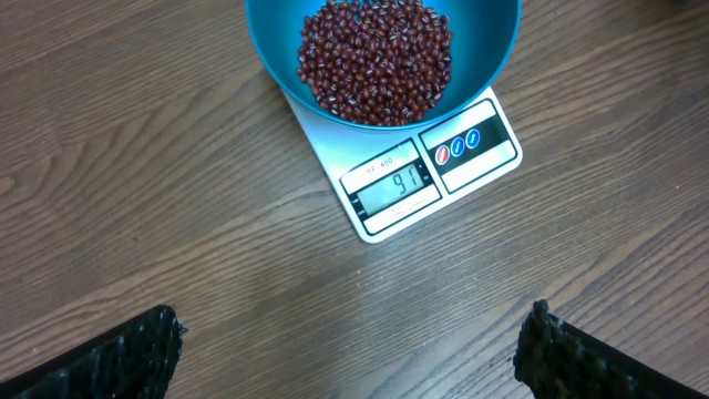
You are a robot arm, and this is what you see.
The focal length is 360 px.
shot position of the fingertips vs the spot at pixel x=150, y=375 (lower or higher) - Higher
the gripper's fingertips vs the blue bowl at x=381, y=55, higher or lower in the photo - Lower
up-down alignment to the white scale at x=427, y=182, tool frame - Down 4 centimeters
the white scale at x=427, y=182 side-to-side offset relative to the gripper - Right 6 centimeters
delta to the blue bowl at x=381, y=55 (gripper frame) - Right 2 centimeters; up 5 centimeters; forward 21 centimeters
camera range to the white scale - 29 centimeters
